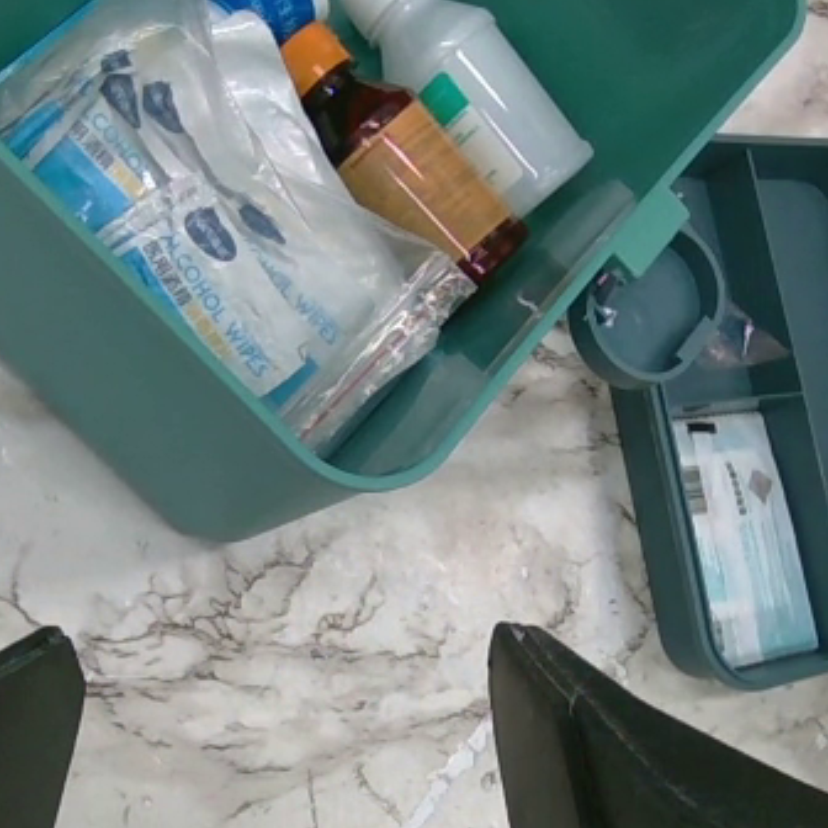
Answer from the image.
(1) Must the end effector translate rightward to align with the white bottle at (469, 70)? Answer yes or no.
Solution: Yes.
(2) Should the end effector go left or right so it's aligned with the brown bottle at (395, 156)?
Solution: right
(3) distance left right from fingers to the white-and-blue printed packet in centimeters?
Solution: 17.1 right
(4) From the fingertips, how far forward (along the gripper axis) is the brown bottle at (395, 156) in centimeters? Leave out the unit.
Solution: 20.4
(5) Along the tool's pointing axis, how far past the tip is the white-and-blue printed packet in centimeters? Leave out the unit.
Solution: 15.7
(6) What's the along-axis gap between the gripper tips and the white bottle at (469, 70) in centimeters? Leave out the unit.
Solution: 24.0
